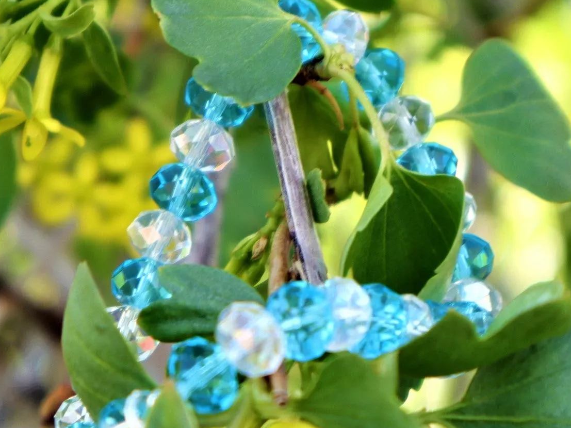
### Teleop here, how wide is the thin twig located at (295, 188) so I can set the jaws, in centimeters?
0.3 centimeters

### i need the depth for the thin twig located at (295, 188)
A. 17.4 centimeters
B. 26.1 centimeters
A. 17.4 centimeters

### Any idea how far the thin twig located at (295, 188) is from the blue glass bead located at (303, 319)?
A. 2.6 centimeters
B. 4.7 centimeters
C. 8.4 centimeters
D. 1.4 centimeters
A. 2.6 centimeters

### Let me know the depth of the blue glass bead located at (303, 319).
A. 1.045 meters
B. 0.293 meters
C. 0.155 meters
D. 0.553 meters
C. 0.155 meters

